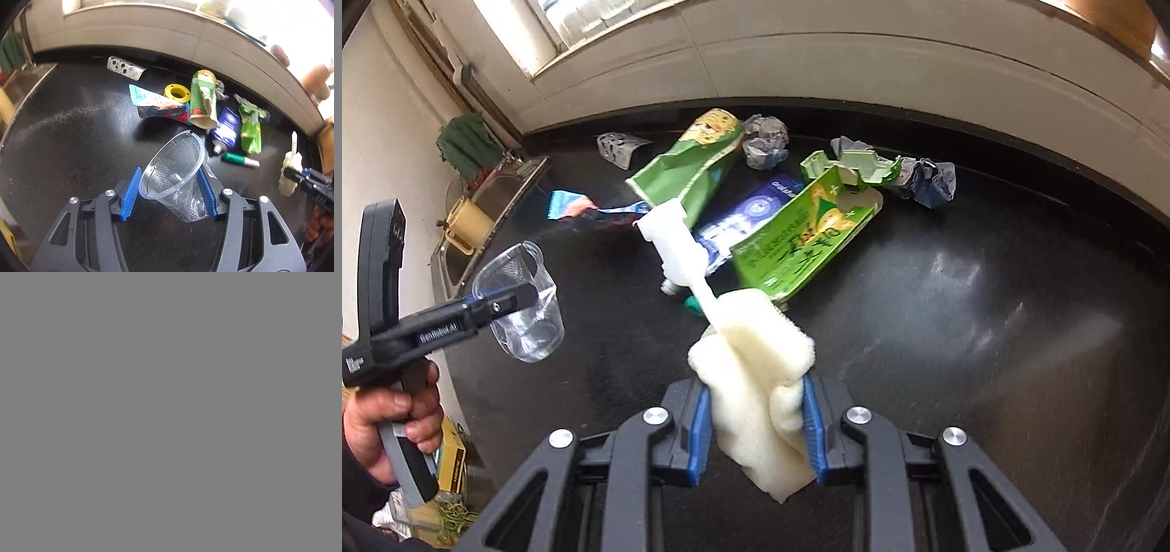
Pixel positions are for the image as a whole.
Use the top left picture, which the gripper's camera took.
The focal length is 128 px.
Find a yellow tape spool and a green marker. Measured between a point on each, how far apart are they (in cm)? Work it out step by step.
Yellow tape spool: at (177, 93), depth ≈ 27.0 cm
Green marker: at (239, 160), depth ≈ 22.1 cm
Gap across the image ≈ 18.6 cm
Depth gap = 27.0 − 22.1 = 4.9 cm
Distance = √(gap across the image² + depth gap²) = √(18.6² + 4.9²) = 19.2 cm
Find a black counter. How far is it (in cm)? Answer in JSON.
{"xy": [73, 136], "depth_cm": 18.8}
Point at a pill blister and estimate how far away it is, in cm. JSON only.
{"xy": [125, 68], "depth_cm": 27.2}
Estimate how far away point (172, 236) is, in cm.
15.1
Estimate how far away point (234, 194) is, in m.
0.07
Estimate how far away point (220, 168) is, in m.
0.22
